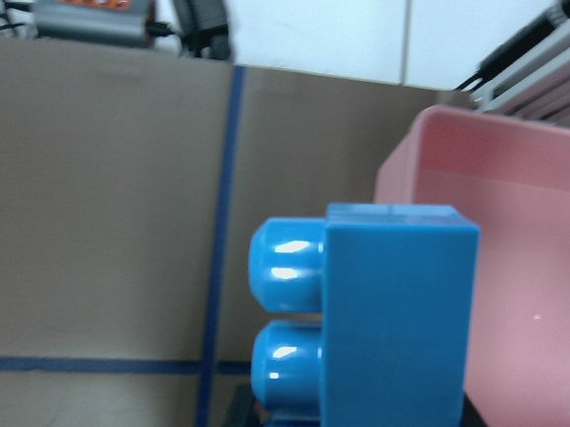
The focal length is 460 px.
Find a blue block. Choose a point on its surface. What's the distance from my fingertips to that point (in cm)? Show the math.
Where the fingertips would meet: pixel (353, 402), depth ≈ 16.0 cm
Blue block: pixel (387, 270), depth ≈ 11.3 cm
Forward = object depth - fingertip depth = 11.3 - 16.0 = -4.7 cm
Right of the fingertips ≈ 0.5 cm
Down from the fingertips ≈ -5.0 cm
Distance = sqrt(forward^2 + right^2 + down^2) = sqrt((-4.7)^2 + 0.5^2 + (-5.0)^2) = 6.9 cm
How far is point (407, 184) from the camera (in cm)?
28.2
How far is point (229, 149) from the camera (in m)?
0.37
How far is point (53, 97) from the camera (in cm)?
34.8
